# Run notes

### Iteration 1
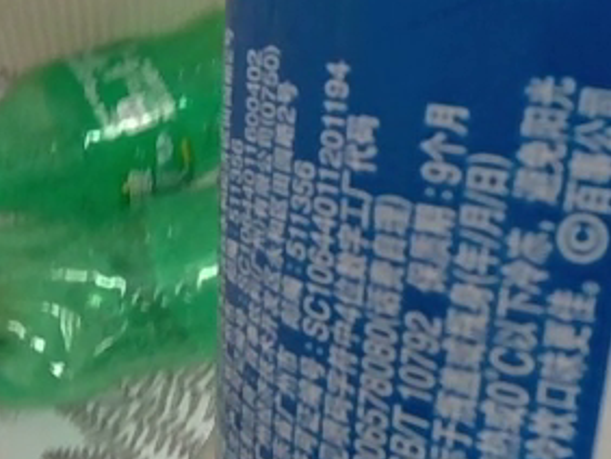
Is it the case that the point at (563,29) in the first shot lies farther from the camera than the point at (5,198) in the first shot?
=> No
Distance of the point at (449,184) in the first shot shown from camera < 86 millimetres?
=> Yes

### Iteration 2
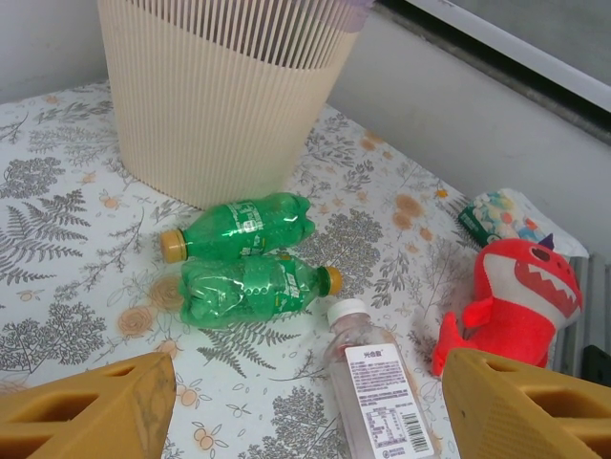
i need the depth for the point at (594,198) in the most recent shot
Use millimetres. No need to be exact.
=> 646 millimetres or so.
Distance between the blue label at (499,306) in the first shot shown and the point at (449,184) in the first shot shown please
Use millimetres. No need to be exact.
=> My estimate is 8 millimetres.

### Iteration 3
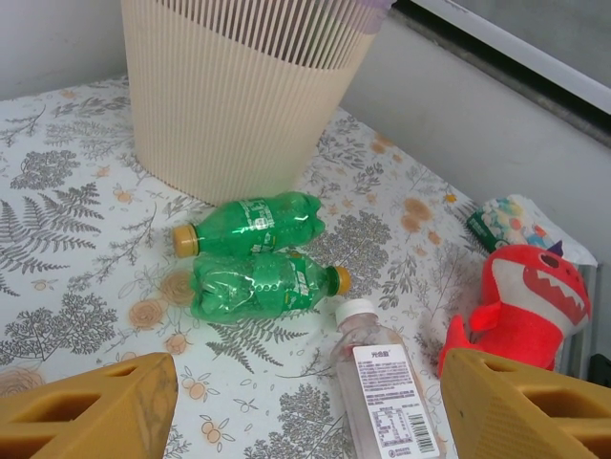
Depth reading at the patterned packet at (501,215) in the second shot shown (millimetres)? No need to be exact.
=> Looks like 529 millimetres.
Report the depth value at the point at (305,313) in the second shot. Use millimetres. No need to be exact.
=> 389 millimetres from the camera.

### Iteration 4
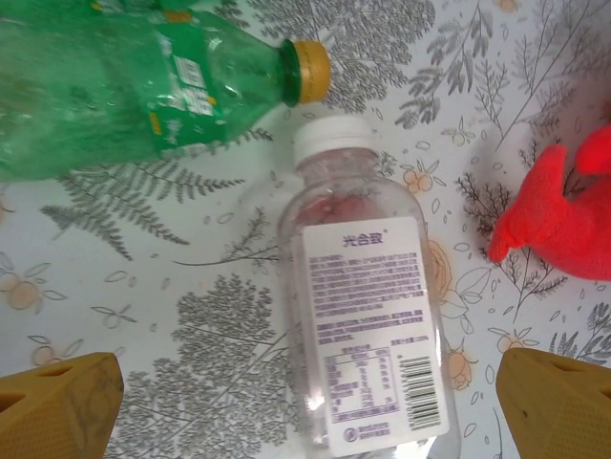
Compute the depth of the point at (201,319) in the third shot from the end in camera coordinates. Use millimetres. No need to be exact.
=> 305 millimetres, roughly.
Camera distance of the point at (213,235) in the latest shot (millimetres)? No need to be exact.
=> Around 193 millimetres.
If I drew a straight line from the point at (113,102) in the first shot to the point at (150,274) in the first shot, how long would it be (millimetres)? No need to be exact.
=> Straight line: 67 millimetres.
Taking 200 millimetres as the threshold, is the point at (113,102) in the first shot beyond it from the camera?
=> Yes
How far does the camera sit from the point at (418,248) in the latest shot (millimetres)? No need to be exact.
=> The depth is 165 millimetres.
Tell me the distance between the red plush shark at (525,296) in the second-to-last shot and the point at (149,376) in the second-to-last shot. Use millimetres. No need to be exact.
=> Close to 421 millimetres.
